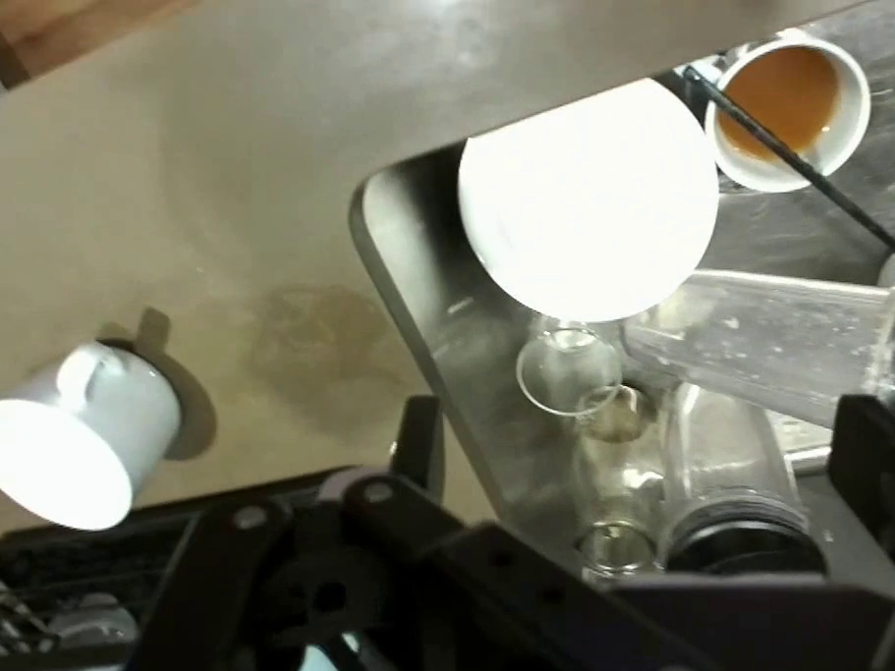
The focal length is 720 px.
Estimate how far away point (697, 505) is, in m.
0.464
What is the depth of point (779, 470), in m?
0.500
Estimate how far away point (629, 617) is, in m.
0.079
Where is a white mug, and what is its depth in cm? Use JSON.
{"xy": [138, 402], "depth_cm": 41.1}
